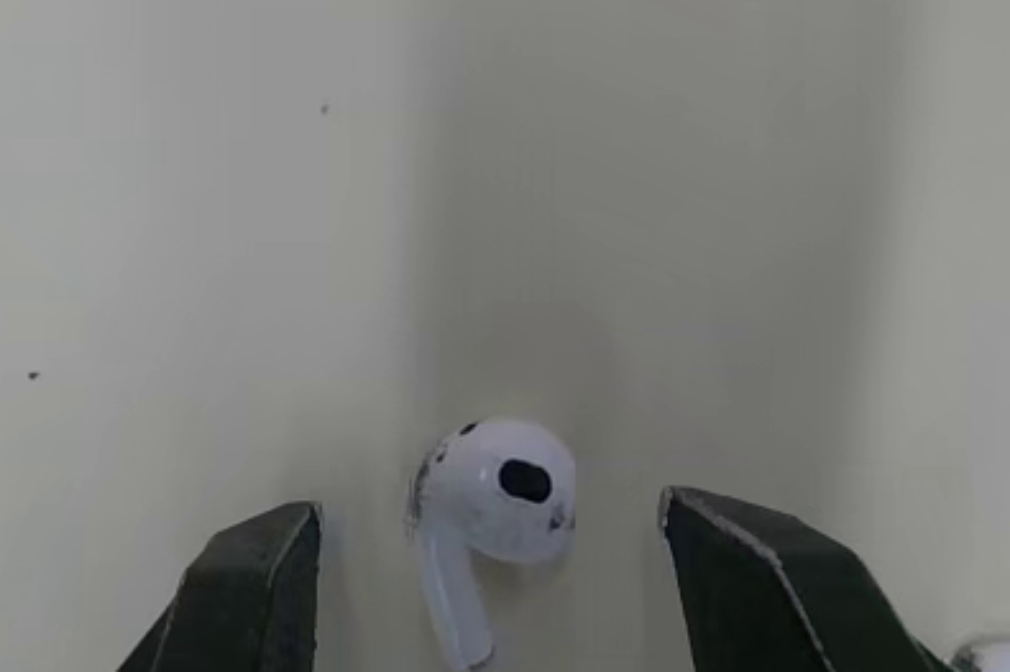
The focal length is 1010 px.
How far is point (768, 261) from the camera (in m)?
0.099
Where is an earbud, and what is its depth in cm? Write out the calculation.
Location: (494, 489)
Edge pixels: (418, 545), (566, 545)
Apparent span = 566 - 418 = 148 px
Actual span ~ 1.5 cm
Distance from the camera = focal length * actual span / apparent span = 1010 * 1.5 / 148 = 10.2 cm
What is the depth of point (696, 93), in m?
0.095
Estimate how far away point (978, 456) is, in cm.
10.6
